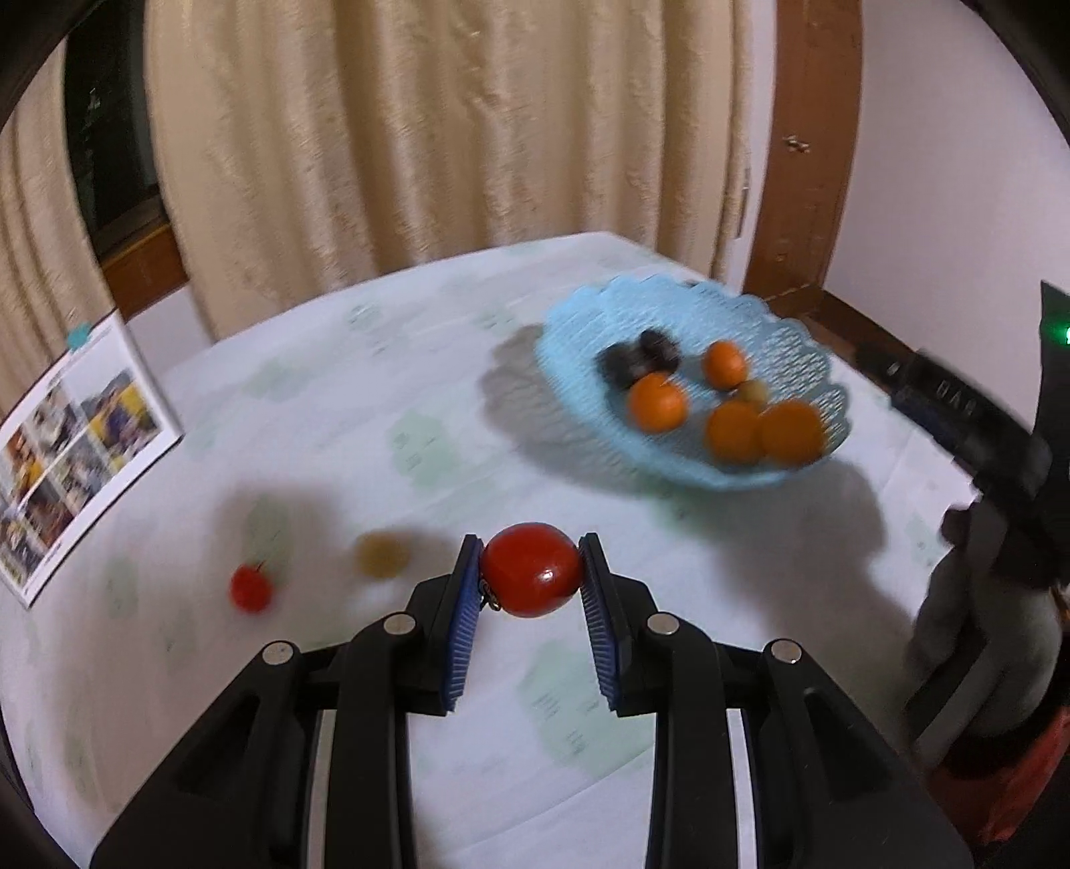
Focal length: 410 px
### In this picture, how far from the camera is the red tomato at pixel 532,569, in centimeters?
approximately 10.5cm

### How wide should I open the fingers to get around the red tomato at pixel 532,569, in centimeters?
approximately 2.7cm

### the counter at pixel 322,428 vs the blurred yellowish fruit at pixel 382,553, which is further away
the counter

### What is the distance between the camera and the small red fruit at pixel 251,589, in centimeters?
approximately 17.4cm

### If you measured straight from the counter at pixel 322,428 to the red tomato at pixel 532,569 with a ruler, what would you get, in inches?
approximately 9.5in

